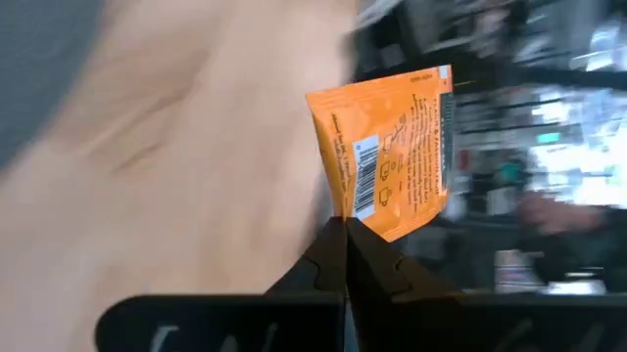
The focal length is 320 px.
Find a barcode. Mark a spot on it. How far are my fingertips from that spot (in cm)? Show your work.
Where the fingertips would meet: pixel (345, 234), depth ~ 11.0 cm
Barcode: pixel (364, 147), depth ~ 10.5 cm
Forward = object depth - fingertip depth = 10.5 - 11.0 = -0.5 cm
Right of the fingertips ~ 0.6 cm
Down from the fingertips ~ -3.0 cm
Straight-line distance = sqrt(forward**2 + right**2 + down**2) = sqrt((-0.5)**2 + 0.6**2 + (-3.0)**2) = 3.1 cm
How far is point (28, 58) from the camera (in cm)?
10.7
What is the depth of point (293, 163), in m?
0.24
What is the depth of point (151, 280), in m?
0.14
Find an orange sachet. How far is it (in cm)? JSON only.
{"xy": [384, 116], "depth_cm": 11.0}
